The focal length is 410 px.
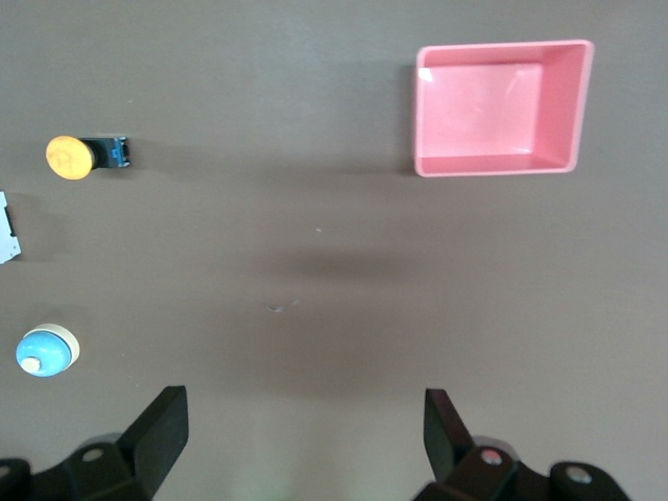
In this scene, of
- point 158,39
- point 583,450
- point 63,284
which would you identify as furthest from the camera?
point 583,450

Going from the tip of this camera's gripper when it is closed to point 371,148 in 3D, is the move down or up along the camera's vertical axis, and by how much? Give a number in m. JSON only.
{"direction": "up", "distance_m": 0.170}

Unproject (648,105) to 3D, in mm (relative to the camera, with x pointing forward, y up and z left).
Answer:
(417, 152, -325)

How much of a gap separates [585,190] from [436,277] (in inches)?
7.44

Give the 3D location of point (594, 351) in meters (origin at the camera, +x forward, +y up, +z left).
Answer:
(0.513, -0.127, -0.331)

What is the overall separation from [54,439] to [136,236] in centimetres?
34.5

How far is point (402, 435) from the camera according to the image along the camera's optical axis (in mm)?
559

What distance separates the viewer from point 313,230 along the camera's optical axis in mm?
462

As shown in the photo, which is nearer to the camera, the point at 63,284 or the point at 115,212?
the point at 115,212

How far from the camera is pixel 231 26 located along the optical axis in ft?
1.291

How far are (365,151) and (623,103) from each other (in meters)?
0.272

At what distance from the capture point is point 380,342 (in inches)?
20.07

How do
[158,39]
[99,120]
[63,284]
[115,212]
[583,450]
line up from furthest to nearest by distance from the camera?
1. [583,450]
2. [63,284]
3. [115,212]
4. [99,120]
5. [158,39]

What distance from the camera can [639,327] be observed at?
50.2 cm

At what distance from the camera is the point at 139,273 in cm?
48.0

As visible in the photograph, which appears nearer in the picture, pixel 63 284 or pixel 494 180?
pixel 494 180

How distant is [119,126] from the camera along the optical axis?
425mm

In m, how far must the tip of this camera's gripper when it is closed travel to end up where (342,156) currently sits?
0.317

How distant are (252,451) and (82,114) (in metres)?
0.476

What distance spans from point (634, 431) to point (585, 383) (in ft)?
0.377

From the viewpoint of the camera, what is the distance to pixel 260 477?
58.6 centimetres

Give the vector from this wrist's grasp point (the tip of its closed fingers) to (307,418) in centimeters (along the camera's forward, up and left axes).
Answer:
(38.6, -16.7, 2.9)

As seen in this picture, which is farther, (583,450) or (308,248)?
(583,450)

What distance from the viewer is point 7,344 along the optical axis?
0.514 metres

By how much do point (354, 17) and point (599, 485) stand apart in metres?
0.413

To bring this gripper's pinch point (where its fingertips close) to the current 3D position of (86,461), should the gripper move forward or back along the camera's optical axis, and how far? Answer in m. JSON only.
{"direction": "back", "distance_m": 0.062}

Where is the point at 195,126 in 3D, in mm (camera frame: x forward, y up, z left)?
(425, 132, 149)
